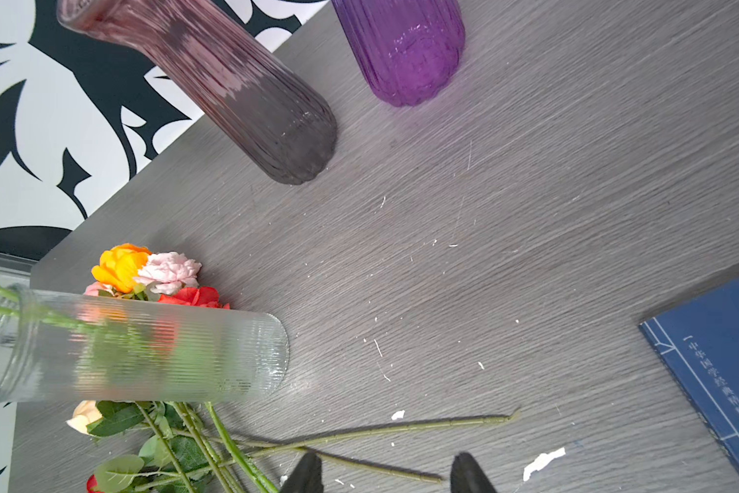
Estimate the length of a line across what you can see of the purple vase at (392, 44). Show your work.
Real size ≈ 10.4 cm
Edges: (350, 44), (463, 44)
Apparent size = 463 - 350 = 113 px
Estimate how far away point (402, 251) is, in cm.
31.3
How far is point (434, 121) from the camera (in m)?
0.329
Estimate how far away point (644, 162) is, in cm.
23.9
